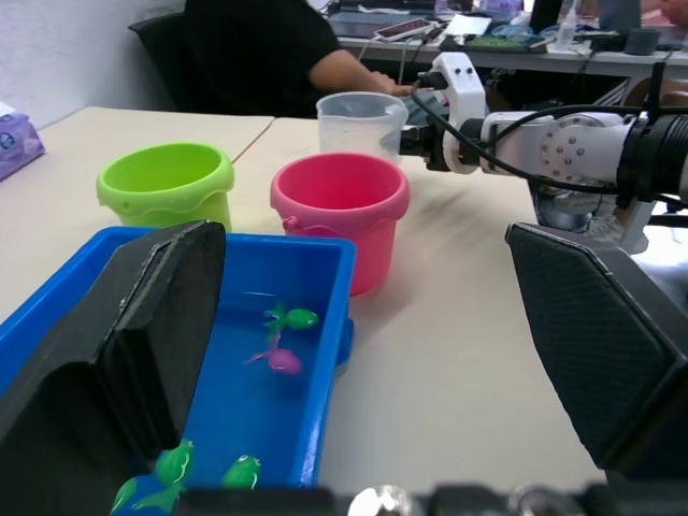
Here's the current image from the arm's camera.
(1) Along the viewing direction, how far away is the spot at pixel <226, 167>? Don't use digits.
Solution: Thirty-five centimetres.
(2) Please compare the spot at pixel <324, 403> and the spot at pixel <244, 41> and say which is nearer to the camera.
Solution: The spot at pixel <324, 403>.
(3) The spot at pixel <613, 91> is how far from the camera? Don't use digits.
Solution: One hundred nineteen centimetres.
(4) Can you tell how far the spot at pixel <418, 31> is from the camera? Don't use digits.
Solution: One hundred eleven centimetres.
